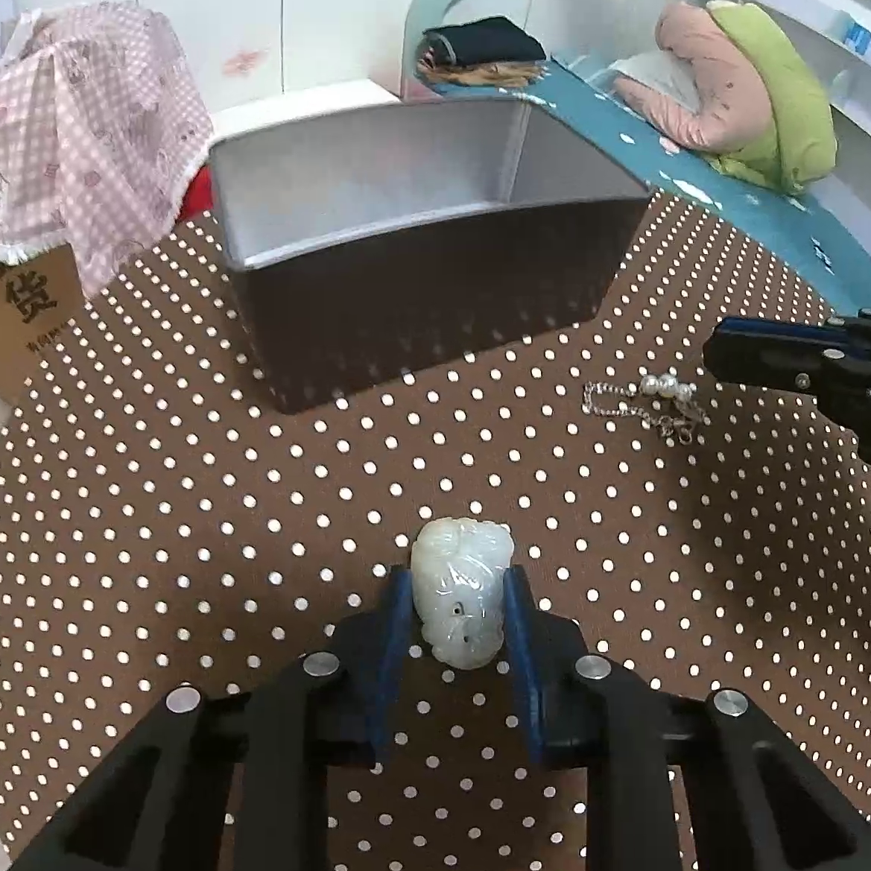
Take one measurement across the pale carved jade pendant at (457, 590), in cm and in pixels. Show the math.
Real size ≈ 4.3 cm
Endpoints: (449, 665), (466, 517)
Apparent size = √((466 − 449)² + (665 − 517)²) = 149 px
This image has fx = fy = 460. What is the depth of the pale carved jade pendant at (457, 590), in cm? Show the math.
Distance = focal length × real size / apparent size = 460 × 4.3 / 149 = 13.3 cm
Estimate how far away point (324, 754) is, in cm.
6.0
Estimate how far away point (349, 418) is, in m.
0.160
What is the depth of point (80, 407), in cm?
14.8
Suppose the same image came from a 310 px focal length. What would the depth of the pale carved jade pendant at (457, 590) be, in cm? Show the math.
Distance = focal length × real size / apparent size = 310 × 4.3 / 149 = 8.9 cm
